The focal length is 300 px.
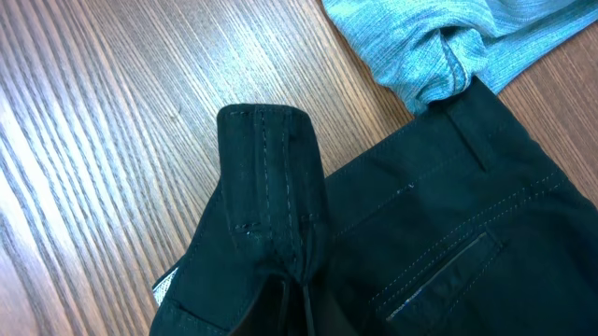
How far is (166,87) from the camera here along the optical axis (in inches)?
7.76

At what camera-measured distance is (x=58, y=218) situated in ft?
0.612

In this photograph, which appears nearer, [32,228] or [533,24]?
[32,228]

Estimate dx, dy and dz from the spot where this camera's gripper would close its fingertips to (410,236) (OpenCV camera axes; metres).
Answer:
(0.073, 0.010, 0.101)

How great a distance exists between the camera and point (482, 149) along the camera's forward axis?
19.3 cm

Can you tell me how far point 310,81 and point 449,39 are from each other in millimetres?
86

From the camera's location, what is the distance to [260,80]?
0.664ft

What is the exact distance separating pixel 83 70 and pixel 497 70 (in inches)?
10.88

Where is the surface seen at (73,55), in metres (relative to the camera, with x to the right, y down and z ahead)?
(-0.145, -0.073, 0.193)

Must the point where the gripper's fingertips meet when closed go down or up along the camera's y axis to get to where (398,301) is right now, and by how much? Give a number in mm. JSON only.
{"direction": "down", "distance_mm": 52}

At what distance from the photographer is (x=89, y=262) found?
0.186 meters

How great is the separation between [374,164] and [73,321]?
211 millimetres

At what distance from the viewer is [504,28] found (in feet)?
0.645

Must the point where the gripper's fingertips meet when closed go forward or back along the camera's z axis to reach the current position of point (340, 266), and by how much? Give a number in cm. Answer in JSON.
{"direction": "forward", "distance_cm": 10.1}

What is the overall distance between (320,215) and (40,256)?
192 mm

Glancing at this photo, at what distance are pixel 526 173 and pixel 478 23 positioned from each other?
100 millimetres

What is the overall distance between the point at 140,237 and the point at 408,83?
0.612 feet

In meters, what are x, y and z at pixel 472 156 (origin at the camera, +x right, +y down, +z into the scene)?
(0.112, -0.008, 0.195)

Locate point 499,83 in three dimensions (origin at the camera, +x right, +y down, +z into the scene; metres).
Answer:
(0.138, -0.059, 0.207)

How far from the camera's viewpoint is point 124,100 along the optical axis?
7.64 inches

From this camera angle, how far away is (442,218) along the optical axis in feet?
0.644

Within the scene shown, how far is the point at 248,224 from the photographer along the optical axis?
0.090 metres

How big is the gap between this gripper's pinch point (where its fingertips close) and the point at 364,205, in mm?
112
